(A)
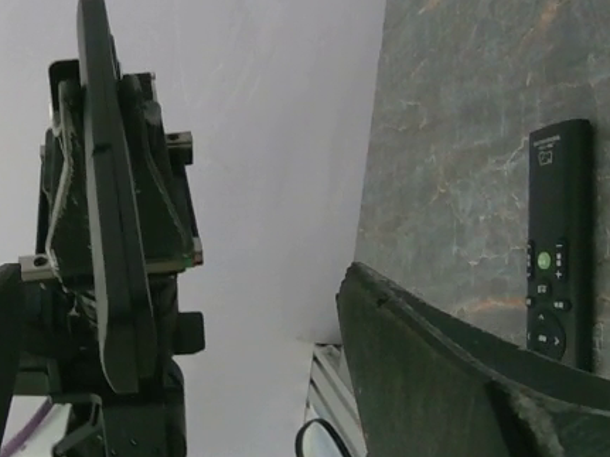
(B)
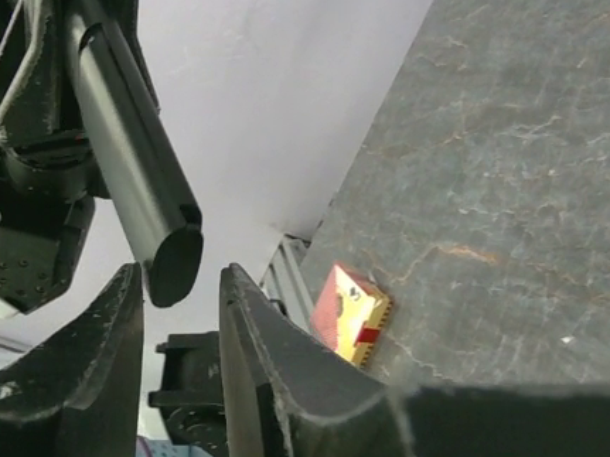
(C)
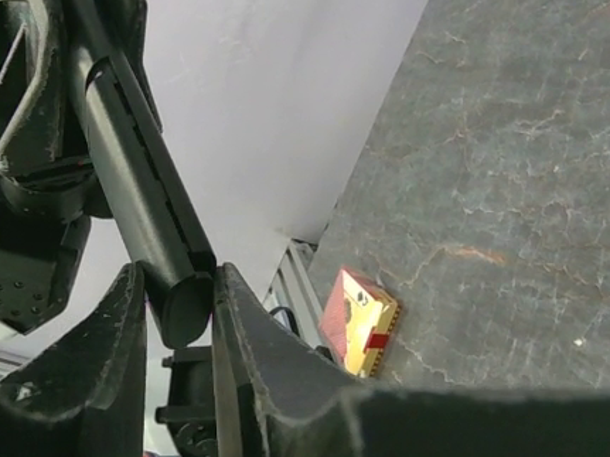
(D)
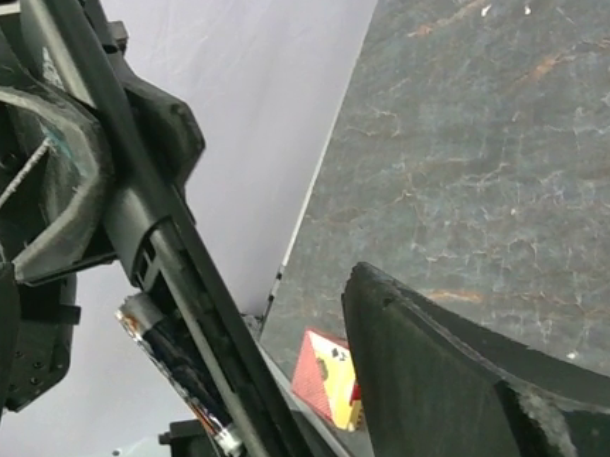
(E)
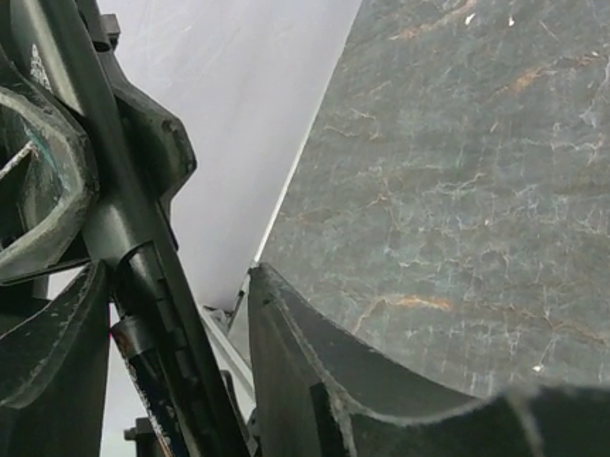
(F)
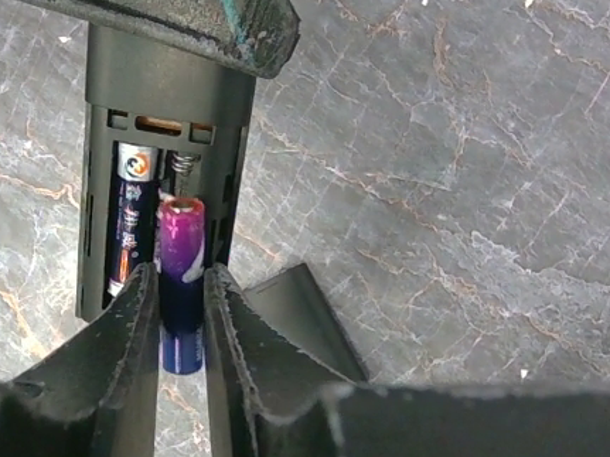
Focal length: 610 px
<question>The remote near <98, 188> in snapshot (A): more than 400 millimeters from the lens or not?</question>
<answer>Nope.</answer>
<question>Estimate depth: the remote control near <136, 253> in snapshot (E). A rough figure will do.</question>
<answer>Its depth is about 128 millimeters.</answer>
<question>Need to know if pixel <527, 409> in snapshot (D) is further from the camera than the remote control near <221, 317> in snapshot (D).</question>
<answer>Nope.</answer>
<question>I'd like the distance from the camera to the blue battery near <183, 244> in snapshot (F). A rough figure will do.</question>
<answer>It's roughly 135 millimeters from the lens.</answer>
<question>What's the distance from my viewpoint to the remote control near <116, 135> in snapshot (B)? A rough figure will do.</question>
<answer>Roughly 142 millimeters.</answer>
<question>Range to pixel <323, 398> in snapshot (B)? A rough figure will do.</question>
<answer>Roughly 72 millimeters.</answer>
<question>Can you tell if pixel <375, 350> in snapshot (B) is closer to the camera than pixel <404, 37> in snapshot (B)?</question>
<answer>Yep.</answer>
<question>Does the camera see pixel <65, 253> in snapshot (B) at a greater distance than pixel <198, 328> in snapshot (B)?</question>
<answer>Nope.</answer>
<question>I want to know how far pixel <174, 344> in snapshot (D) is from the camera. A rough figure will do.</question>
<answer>138 millimeters.</answer>
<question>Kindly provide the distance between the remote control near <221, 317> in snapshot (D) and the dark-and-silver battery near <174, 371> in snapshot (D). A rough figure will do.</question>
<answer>Somewhere around 20 millimeters.</answer>
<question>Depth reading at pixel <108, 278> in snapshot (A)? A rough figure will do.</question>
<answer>147 millimeters, roughly.</answer>
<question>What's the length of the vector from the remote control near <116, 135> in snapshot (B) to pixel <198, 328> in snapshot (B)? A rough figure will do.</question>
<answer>That's roughly 718 millimeters.</answer>
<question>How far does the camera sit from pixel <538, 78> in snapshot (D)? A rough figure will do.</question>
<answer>464 millimeters, roughly.</answer>
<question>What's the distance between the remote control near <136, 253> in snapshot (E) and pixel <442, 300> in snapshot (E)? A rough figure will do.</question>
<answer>Somewhere around 366 millimeters.</answer>
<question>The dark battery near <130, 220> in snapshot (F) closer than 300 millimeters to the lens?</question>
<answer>Yep.</answer>
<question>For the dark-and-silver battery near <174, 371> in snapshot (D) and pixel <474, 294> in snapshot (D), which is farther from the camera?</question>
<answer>pixel <474, 294> in snapshot (D)</answer>
